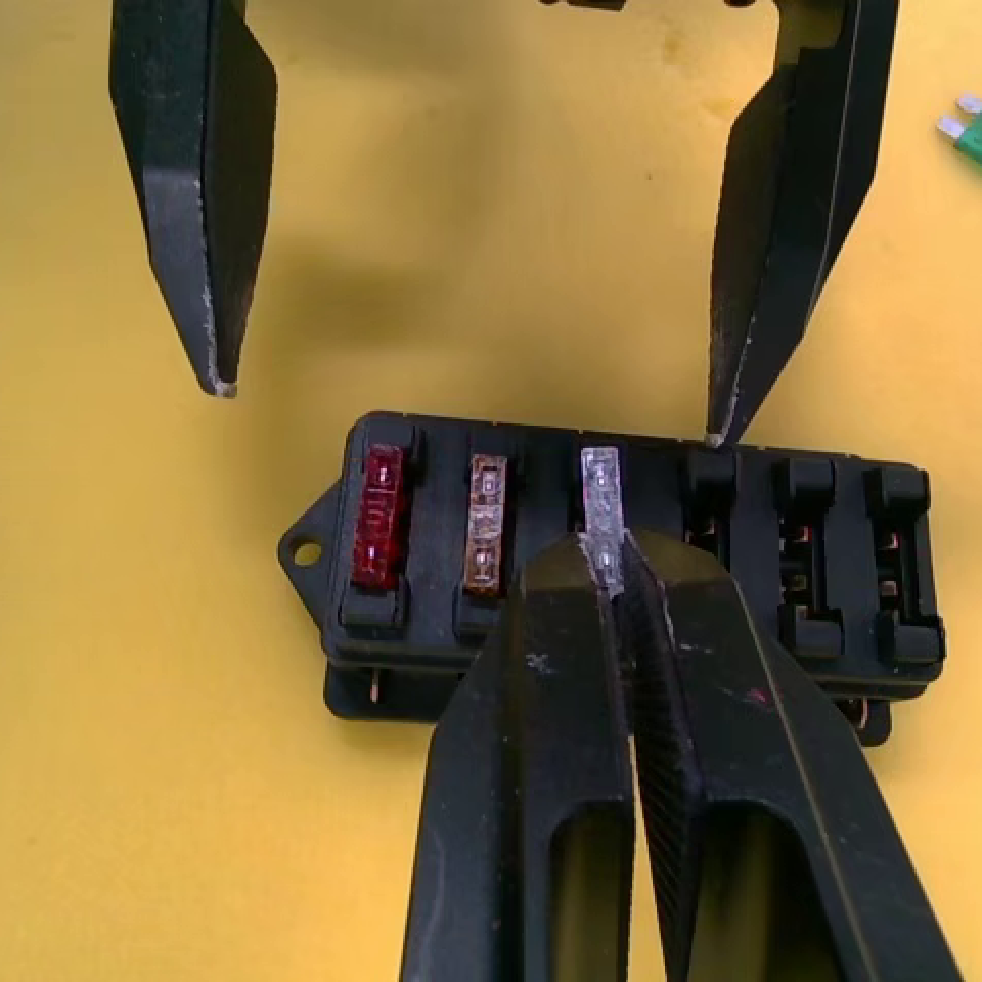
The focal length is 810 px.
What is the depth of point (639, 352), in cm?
15.8
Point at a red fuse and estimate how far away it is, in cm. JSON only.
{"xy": [381, 516], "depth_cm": 11.7}
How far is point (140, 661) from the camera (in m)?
0.130
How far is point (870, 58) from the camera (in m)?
0.109
